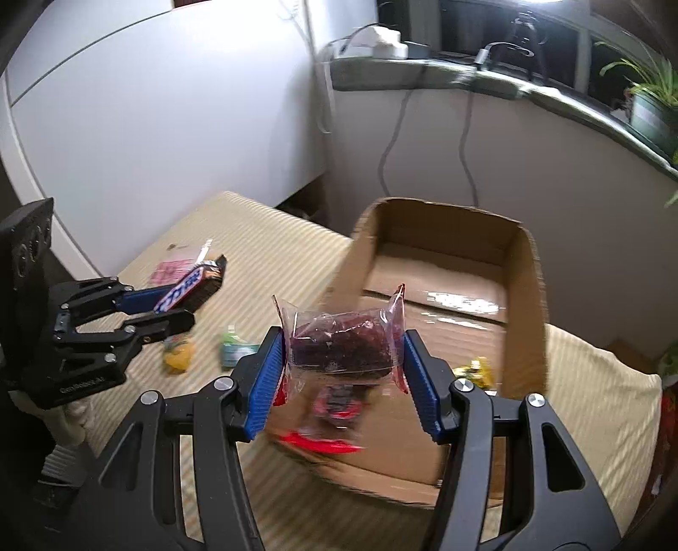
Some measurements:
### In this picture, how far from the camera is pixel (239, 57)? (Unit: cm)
35.5 cm

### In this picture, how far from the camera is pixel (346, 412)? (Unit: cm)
15.9 cm

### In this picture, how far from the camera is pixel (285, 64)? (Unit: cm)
43.9 cm

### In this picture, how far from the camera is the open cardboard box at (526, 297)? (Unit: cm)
19.4 cm

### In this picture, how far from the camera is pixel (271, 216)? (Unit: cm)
37.8 cm

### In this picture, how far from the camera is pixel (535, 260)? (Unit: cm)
19.2 cm

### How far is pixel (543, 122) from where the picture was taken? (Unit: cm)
28.7 cm

